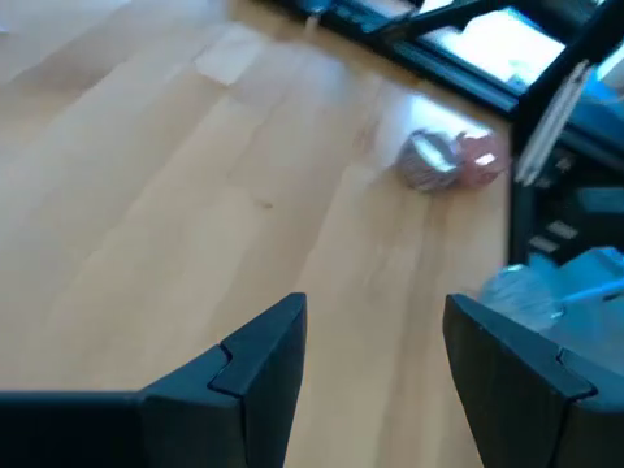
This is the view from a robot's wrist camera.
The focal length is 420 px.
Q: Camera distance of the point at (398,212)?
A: Somewhere near 41.2 cm.
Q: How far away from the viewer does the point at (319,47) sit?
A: Roughly 52.6 cm from the viewpoint.
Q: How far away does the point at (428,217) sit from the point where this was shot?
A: 42.1 cm, roughly.
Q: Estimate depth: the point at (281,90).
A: It's 46.0 cm away.
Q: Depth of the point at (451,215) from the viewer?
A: Around 43.5 cm.
